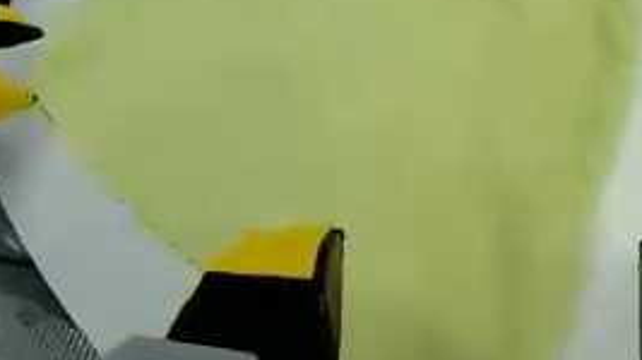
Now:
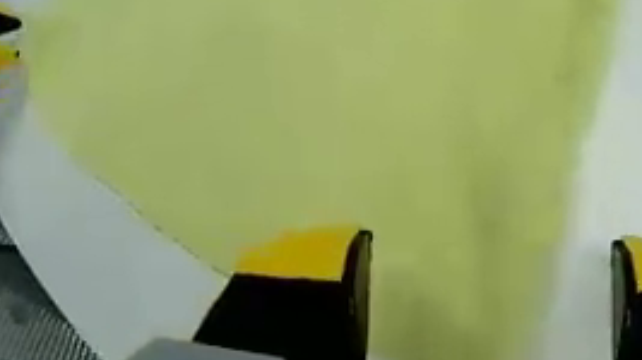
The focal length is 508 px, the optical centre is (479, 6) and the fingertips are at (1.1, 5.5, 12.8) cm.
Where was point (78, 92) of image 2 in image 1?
[97, 106]
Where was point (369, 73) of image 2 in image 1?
[389, 105]
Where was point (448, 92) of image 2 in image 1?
[469, 129]
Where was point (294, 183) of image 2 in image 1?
[311, 209]
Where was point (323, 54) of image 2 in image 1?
[343, 84]
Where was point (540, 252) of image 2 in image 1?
[560, 292]
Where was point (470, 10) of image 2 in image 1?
[493, 50]
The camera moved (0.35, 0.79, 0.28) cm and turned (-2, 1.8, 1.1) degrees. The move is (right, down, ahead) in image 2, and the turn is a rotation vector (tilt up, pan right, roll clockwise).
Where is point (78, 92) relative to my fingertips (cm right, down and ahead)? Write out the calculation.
Same point in image 1: (97, 106)
Lens distortion: too large to triangulate
Estimated depth ≈ 20.7 cm
Right of the camera ≈ -21.6 cm
Down from the camera ≈ 4.6 cm
Offset = (right, down, depth) − fingertips = (-21.6, 4.6, 20.7) − (1.1, 5.5, 12.8) = (-22.7, -0.9, 7.9) cm
Would the fingertips close on that exact spot? no
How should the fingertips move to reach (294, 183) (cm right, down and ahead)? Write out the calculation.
Same point in image 1: (311, 209)
Lens distortion: too large to triangulate
Estimated depth ≈ 15.3 cm
Right of the camera ≈ -6.1 cm
Down from the camera ≈ 5.9 cm
Offset = (right, down, depth) − fingertips = (-6.1, 5.9, 15.3) − (1.1, 5.5, 12.8) = (-7.2, 0.4, 2.5) cm
Would the fingertips close on that exact spot? no
